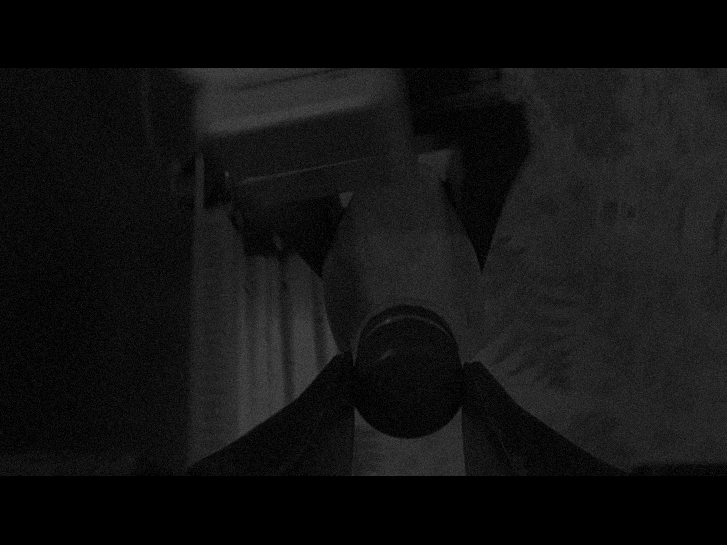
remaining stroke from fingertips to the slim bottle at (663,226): 26 cm
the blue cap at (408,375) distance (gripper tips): 2 cm
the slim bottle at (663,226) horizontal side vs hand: right
